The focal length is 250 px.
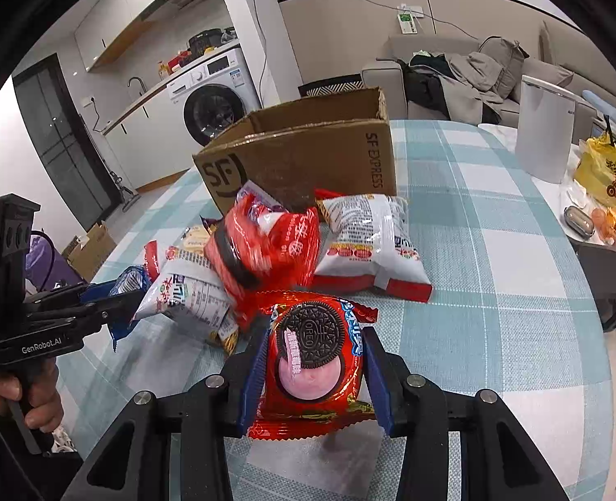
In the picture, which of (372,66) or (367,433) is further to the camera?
(372,66)

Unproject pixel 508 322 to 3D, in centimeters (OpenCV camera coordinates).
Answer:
(14.0, 4.7, 12.9)

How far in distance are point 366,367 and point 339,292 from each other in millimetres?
93

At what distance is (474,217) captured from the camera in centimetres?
20.9

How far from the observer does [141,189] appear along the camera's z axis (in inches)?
86.59

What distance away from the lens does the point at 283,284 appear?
0.511ft

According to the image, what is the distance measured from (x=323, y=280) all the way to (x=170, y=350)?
0.15m

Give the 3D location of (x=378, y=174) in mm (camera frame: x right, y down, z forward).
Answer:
(57, -64, 196)

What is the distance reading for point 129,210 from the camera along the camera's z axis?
2070mm

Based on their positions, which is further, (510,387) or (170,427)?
(510,387)

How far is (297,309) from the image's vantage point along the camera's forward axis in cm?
10.7

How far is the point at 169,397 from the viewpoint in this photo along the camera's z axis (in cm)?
6.6

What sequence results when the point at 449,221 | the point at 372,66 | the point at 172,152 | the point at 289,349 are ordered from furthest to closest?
the point at 172,152
the point at 372,66
the point at 449,221
the point at 289,349

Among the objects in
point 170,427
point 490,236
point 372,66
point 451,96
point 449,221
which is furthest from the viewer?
point 372,66

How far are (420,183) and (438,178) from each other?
0.03 meters

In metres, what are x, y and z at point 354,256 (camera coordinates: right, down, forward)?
(0.029, 0.004, 0.157)

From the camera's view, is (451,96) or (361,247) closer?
(361,247)

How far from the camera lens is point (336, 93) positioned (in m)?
0.28

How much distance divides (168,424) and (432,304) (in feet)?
0.56

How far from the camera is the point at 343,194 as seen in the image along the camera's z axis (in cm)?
22.1

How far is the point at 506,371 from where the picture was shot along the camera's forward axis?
0.352 feet

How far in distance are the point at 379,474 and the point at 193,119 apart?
1.85 metres

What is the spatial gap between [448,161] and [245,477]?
0.40 meters
